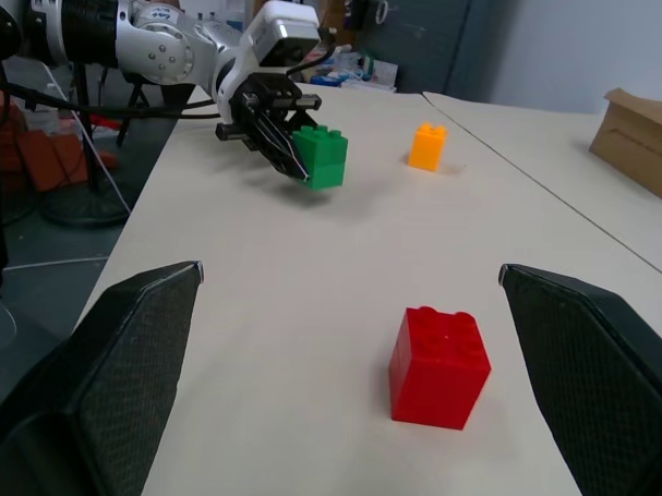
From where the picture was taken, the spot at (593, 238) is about 362 millimetres away.
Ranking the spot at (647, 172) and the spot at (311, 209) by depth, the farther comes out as the spot at (647, 172).
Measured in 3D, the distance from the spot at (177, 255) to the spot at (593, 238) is 332 millimetres.
